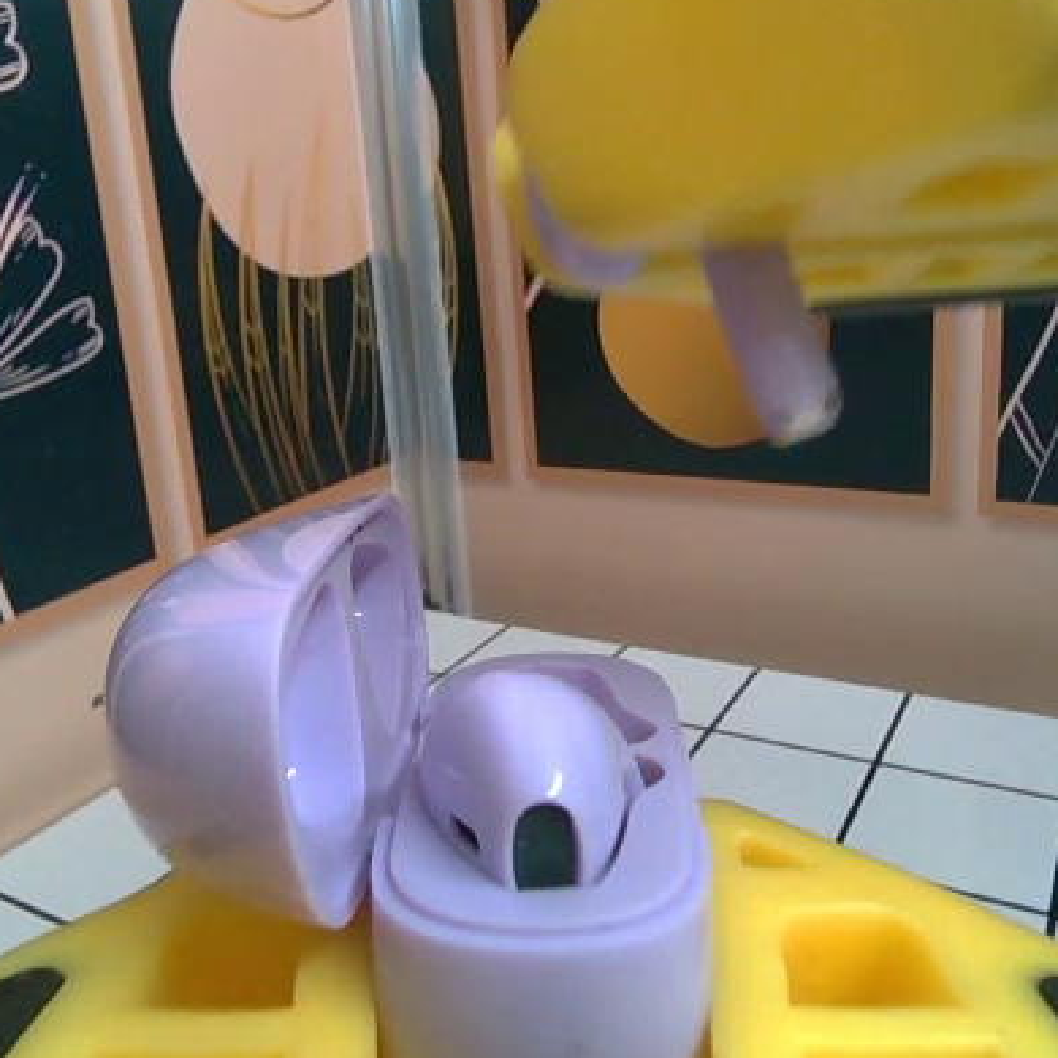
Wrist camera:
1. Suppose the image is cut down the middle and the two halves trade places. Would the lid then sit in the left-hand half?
No
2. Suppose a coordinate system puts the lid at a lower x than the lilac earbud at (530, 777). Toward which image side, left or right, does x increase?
Right
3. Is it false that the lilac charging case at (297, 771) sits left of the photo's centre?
No
